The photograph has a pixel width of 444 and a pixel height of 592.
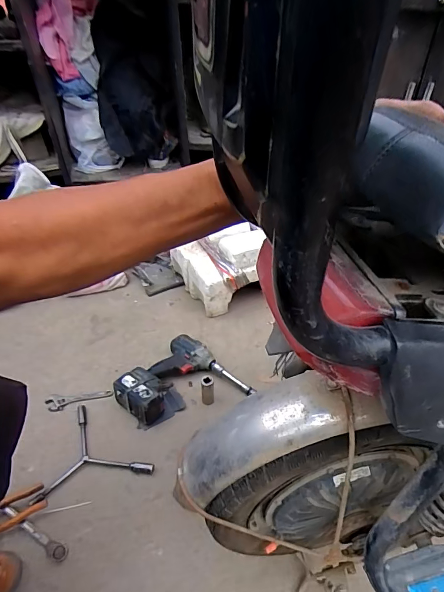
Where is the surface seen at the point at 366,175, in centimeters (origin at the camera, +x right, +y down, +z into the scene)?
(7.1, -5.7, 17.8)

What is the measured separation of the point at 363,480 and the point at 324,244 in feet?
1.249

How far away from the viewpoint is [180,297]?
112.6 centimetres

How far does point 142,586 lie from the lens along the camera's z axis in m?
0.556

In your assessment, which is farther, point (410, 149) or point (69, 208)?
point (69, 208)

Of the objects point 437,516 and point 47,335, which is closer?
point 437,516

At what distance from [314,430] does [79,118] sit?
1163mm

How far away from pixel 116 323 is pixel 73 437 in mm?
348

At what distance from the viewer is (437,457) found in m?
0.257

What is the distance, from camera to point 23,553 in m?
0.585

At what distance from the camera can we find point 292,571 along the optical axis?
1.865ft

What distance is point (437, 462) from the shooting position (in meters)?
0.257

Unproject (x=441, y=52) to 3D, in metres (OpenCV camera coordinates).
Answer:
(0.647, -0.703, 1.093)

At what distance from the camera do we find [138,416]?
2.553ft

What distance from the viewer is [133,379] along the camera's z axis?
0.785m

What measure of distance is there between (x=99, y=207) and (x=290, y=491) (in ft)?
1.187

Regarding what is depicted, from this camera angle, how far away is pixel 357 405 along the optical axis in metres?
0.323

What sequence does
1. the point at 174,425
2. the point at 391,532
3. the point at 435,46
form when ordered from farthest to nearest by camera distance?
1. the point at 435,46
2. the point at 174,425
3. the point at 391,532

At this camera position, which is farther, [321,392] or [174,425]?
[174,425]

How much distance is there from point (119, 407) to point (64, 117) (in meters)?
0.890

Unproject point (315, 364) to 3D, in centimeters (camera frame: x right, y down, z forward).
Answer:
(5.5, 4.1, 20.3)

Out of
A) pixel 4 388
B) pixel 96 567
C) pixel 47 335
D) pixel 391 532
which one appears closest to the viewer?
pixel 391 532

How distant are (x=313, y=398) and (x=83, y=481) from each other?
56.4cm
